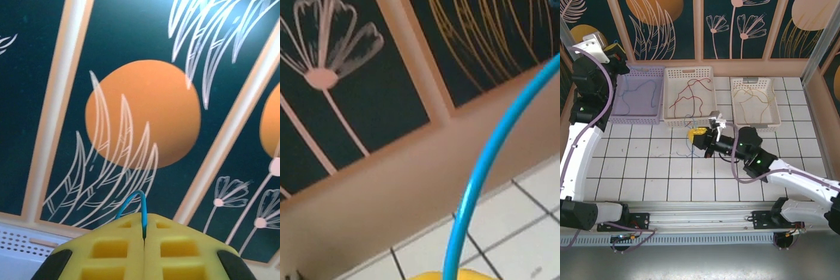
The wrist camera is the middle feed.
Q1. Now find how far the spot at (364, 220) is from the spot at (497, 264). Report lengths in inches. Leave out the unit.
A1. 10

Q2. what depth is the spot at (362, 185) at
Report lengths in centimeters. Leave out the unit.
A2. 72

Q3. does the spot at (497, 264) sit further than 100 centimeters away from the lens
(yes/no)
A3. No.

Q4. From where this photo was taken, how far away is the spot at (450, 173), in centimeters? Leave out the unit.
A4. 75

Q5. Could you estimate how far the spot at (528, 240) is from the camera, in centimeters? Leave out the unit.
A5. 57

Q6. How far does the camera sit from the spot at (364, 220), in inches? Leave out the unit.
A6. 29

